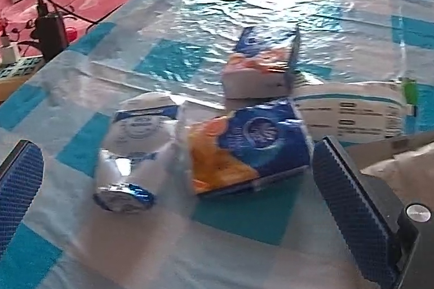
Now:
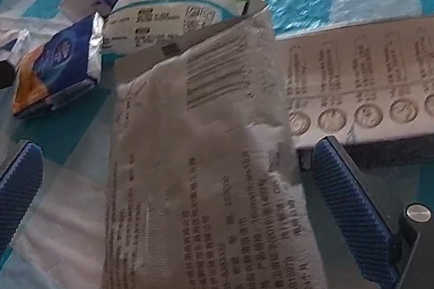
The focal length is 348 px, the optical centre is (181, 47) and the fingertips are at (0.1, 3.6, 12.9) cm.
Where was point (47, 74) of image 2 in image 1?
[248, 154]
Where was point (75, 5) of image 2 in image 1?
[242, 80]
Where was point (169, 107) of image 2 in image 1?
[430, 188]
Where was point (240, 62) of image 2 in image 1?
out of view
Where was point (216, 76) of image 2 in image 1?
out of view
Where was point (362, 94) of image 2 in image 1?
out of view
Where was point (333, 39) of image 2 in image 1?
out of view
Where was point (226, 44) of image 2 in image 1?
out of view
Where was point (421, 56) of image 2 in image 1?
out of view
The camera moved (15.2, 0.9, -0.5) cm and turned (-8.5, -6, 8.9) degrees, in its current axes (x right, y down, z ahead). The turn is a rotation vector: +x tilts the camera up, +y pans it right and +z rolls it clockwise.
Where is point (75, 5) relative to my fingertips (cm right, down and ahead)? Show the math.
In image 1: (242, 80)
Lens distortion: small
With the camera's turn undone = (242, 80) rotated by (8.5, 6, -8.9) degrees = (281, 16)
Disparity in x = 281 - 75 = 206 px
Pixels from centre = 281 - 181 = 100 px
Depth = (focal length * move right - pixels from centre * move ahead) / disparity = (348 * 15.2 - 100 * (-0.5)) / 206 = (5289.6 - (-50)) / 206 = 5339.6 / 206 = 25.9 cm
Right of the camera: about -8.2 cm
Down from the camera: about -3.2 cm
From the fingertips = (right, down, depth) - fingertips = (-8.2, -3.2, 25.9) - (0.1, 3.6, 12.9) = (-8.3, -6.8, 13.0) cm
Would closing now pinch that exact spot? no
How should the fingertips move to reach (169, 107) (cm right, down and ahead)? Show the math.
In image 1: (430, 188)
Lens distortion: too large to triangulate
Depth: about 12.9 cm
Right of the camera = (x - centre x) * depth / focal length = (169 - 181) * 12.9 / 348 = -0.4 cm
Down from the camera = (y - centre y) * depth / focal length = (107 - 47) * 12.9 / 348 = 2.2 cm
From the fingertips = (right, down, depth) - fingertips = (-0.4, 2.2, 12.9) - (0.1, 3.6, 12.9) = (-0.5, -1.4, 0.0) cm
Would closing now pinch that exact spot? maybe
